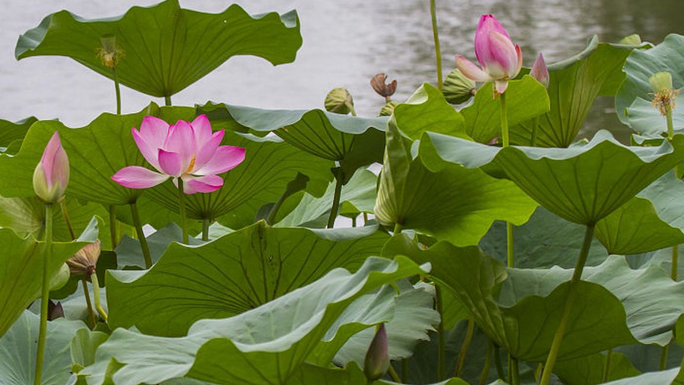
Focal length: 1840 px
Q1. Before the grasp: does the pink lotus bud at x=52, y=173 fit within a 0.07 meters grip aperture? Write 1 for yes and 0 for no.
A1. 1

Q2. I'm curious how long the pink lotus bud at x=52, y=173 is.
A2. about 0.1 meters

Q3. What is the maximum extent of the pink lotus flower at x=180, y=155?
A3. about 0.2 meters

